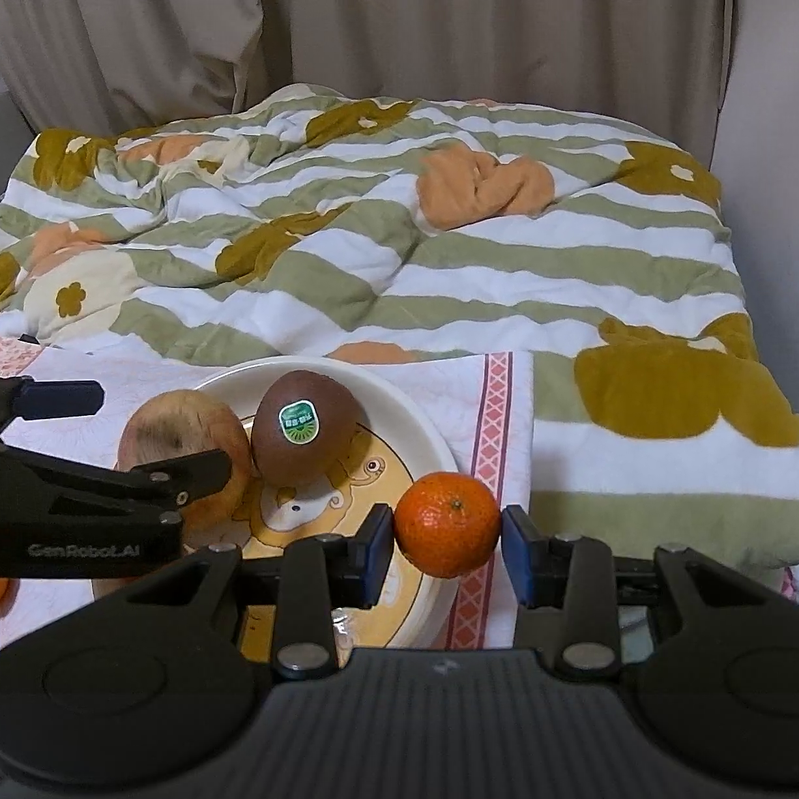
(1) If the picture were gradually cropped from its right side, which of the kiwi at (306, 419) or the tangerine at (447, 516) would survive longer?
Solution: the kiwi
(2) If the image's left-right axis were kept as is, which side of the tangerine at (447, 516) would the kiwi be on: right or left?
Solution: left
